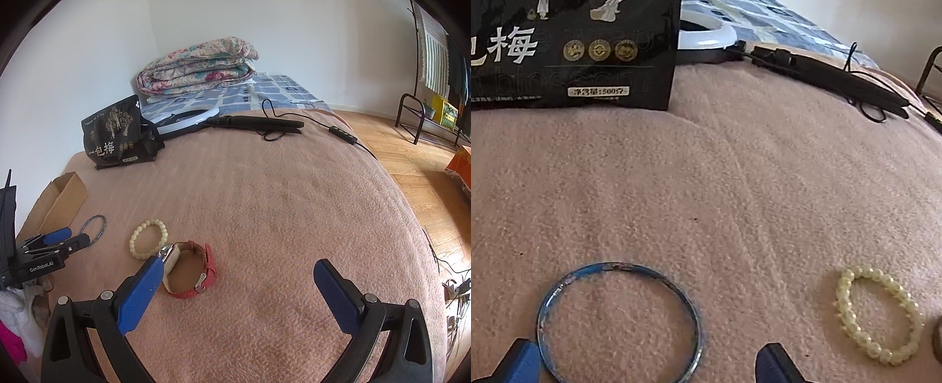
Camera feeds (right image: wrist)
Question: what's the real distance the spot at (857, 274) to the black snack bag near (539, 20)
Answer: 0.274 meters

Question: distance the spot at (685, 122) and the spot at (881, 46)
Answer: 1.938 meters

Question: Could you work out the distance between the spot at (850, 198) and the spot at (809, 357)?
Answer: 0.135 meters

